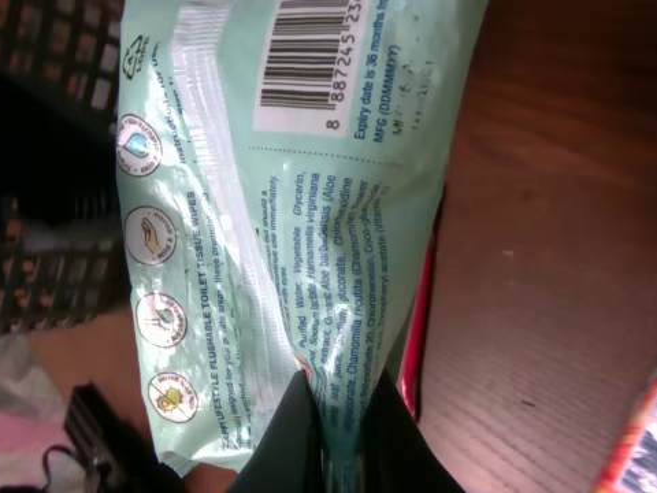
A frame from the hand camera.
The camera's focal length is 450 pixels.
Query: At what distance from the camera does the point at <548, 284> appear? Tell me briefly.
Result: 24.2 cm or so.
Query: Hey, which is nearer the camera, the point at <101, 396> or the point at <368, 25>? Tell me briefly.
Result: Should be the point at <368, 25>.
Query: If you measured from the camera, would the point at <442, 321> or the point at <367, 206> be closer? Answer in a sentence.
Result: It looks like the point at <367, 206> is nearer.
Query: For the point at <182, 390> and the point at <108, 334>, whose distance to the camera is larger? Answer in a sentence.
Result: The point at <108, 334> lies farther out.
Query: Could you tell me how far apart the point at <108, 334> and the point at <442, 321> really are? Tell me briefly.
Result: approx 45.4 cm
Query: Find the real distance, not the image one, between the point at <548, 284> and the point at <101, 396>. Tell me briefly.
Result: roughly 54.0 cm
